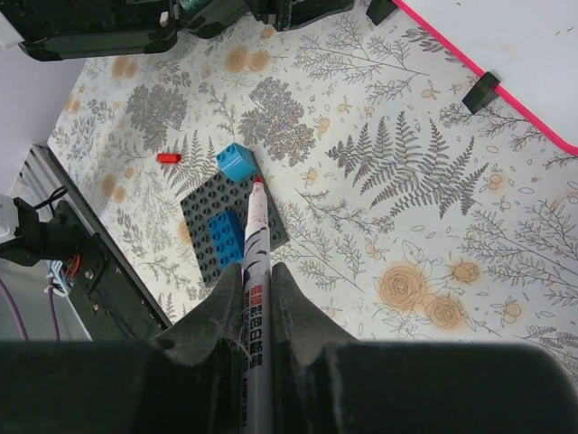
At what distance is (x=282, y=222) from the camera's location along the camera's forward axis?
1.477 feet

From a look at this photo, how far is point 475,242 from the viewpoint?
34.8cm

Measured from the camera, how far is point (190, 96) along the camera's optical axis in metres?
0.57

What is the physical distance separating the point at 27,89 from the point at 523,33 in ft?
2.75

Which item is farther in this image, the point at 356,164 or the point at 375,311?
the point at 356,164

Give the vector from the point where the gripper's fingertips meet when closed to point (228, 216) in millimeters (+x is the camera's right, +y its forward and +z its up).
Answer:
(-60, 307, 21)

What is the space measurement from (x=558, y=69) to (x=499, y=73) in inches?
1.64

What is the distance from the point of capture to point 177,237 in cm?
53.5

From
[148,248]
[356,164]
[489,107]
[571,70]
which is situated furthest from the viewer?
[148,248]

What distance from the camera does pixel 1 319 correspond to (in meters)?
0.77

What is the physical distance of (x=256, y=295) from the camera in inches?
4.43

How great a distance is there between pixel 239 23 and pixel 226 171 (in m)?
0.23

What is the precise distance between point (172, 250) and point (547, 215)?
0.43 meters

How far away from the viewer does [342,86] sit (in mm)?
439

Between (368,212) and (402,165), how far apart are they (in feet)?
0.18

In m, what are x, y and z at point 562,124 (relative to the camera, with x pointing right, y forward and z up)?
(0.193, 0.291, 0.066)

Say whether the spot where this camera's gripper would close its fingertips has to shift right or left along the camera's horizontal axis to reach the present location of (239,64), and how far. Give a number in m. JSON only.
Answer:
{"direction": "left", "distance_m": 0.055}

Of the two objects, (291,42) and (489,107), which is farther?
(291,42)

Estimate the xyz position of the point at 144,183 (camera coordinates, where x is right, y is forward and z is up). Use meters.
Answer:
(-0.225, 0.592, 0.053)

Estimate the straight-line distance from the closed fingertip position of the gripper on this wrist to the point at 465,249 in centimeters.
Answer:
26.1

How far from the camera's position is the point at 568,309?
309 mm

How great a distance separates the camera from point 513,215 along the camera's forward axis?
0.34 metres

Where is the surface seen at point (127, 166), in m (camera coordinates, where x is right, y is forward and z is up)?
(-0.264, 0.621, 0.082)

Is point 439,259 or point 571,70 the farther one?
point 439,259

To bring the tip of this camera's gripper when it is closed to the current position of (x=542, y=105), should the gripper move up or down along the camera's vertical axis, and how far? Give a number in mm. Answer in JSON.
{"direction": "up", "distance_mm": 103}

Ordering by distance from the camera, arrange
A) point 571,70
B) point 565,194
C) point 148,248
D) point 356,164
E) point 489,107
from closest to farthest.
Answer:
1. point 571,70
2. point 565,194
3. point 489,107
4. point 356,164
5. point 148,248

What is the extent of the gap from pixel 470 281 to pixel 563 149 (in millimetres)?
123
